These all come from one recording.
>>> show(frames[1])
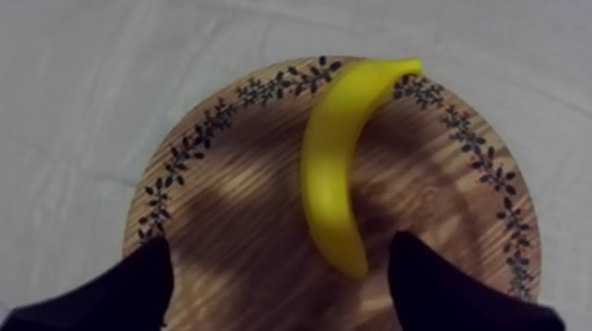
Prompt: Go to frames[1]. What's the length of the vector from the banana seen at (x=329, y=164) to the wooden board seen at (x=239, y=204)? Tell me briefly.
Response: Looks like 76 millimeters.

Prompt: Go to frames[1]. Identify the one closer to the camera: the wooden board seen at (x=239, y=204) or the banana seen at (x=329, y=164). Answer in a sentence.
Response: The banana is closer.

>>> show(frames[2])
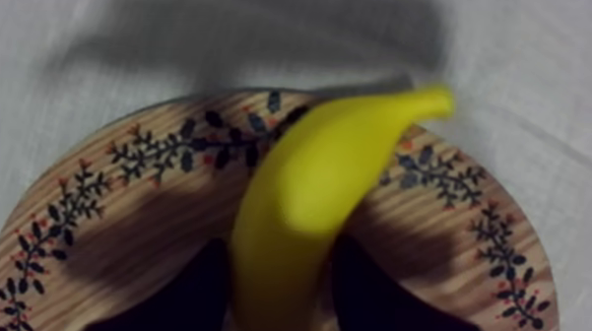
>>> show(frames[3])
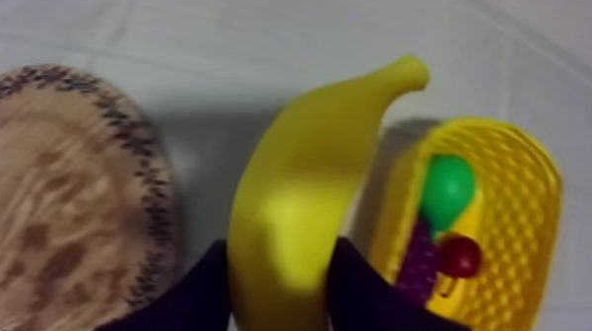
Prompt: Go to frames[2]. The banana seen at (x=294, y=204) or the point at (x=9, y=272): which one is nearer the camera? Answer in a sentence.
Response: The closer one is the banana seen at (x=294, y=204).

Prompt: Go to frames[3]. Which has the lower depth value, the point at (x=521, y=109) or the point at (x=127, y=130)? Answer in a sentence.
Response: The point at (x=127, y=130) is the nearer one.

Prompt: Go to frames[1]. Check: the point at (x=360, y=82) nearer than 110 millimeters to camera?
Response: no

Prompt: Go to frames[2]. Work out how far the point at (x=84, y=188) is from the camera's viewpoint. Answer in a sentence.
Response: That's 134 millimeters.

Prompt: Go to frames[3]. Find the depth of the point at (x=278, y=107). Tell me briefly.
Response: About 361 millimeters.

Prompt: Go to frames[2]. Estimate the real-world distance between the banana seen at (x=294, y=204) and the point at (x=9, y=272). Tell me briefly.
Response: Roughly 137 millimeters in a straight line.

